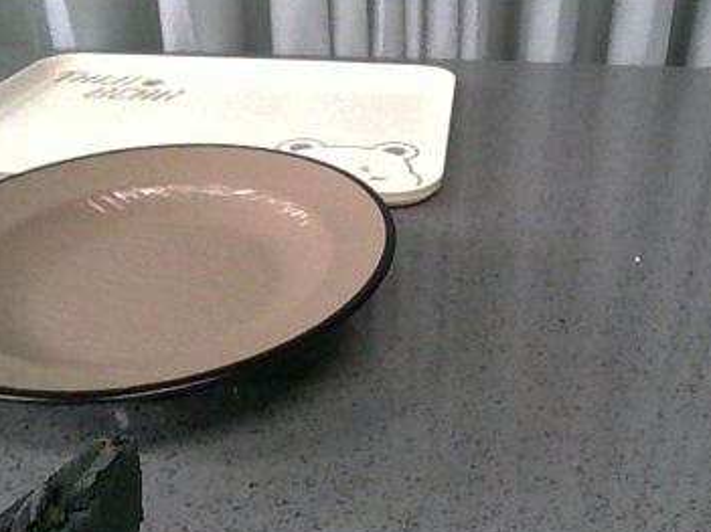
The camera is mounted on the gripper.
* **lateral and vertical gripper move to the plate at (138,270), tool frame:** Left: 13.0 cm; down: 12.5 cm
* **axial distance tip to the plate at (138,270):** 26.9 cm
